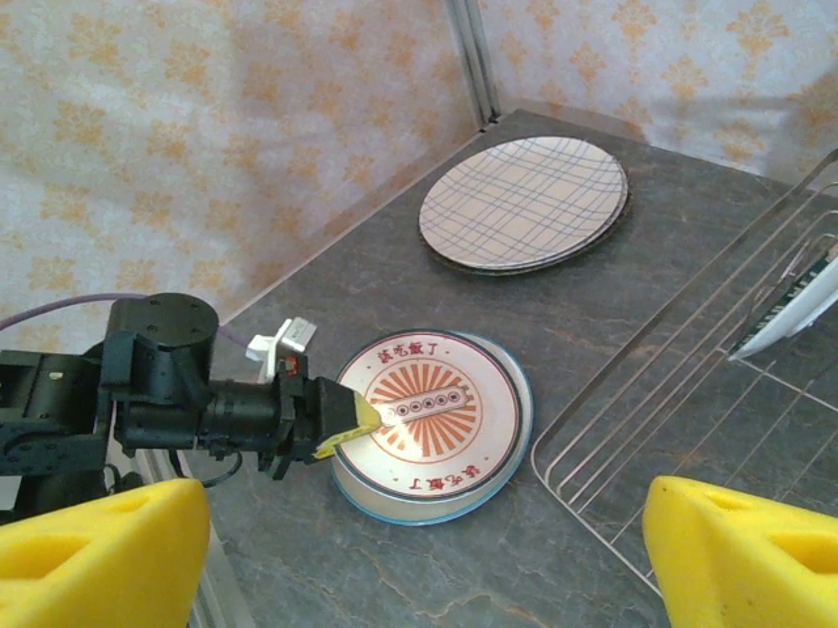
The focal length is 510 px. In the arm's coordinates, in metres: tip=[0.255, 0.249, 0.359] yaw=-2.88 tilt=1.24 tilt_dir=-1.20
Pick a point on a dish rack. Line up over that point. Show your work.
Dish rack: pixel (671, 408)
Spot straight below the gripper: below the picture
Error right in the picture ≈ 0.119 m
Error up in the picture ≈ 0.206 m
Picture right, in the arm's axes = (cos(yaw), sin(yaw)) = (cos(-2.88), sin(-2.88)) = (-0.966, -0.259)
Picture up, in the arm's axes = (-sin(yaw), cos(yaw)) = (0.259, -0.966)
Move = error right * picture right + error up * picture up = 0.119 * (-0.966, -0.259) + 0.206 * (0.259, -0.966) = (-0.062, -0.230) m
New position = tip + move = (0.255, 0.249) + (-0.062, -0.230) = (0.193, 0.019) m
Distance to move = sqrt((-0.062)^2 + (-0.230)^2) = 0.238 m
Lined up before moving (within 0.02 m)? 0.238 >= 0.02, so no
